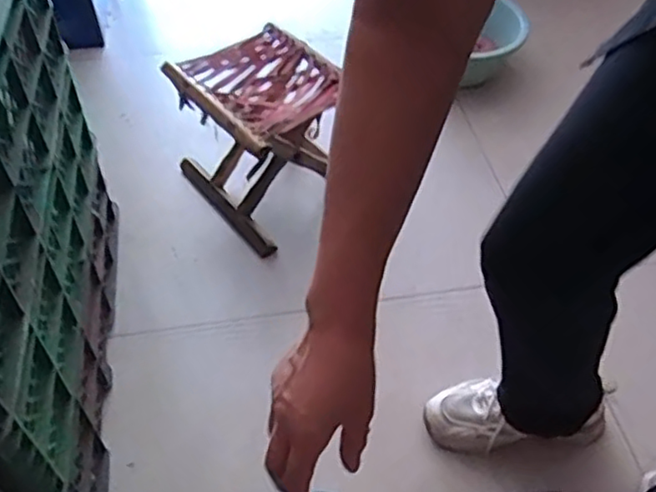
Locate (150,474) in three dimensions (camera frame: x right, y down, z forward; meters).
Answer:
(-0.247, 0.319, 0.907)

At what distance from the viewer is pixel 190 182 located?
4.160ft

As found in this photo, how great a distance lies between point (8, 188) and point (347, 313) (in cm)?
40.1

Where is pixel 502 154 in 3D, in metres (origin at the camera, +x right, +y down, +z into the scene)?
(0.401, -0.210, 1.492)

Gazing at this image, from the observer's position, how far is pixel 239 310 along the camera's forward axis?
3.593ft

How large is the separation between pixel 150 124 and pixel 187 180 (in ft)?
0.551

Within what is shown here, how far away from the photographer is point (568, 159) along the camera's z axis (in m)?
0.615

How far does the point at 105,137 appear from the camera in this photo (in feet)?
4.320

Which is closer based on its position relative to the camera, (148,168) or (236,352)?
(236,352)

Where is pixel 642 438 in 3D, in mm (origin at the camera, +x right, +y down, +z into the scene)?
(525, 321, 1086)

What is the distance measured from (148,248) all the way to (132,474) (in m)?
0.412

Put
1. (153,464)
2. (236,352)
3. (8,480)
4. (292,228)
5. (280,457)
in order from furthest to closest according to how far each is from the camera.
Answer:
1. (292,228)
2. (236,352)
3. (153,464)
4. (8,480)
5. (280,457)

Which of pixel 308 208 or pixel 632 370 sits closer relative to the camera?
pixel 632 370

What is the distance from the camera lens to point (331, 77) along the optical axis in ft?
3.651

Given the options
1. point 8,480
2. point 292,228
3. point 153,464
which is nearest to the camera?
point 8,480

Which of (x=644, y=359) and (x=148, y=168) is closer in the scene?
(x=644, y=359)

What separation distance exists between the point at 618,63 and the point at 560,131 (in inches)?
2.93

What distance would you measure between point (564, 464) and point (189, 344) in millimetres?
599

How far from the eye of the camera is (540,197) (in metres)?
0.630

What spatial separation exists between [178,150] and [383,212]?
95.6 centimetres

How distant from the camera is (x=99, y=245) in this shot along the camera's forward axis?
3.531ft

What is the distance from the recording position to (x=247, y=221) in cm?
118.1

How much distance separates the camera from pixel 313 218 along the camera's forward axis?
1280 mm
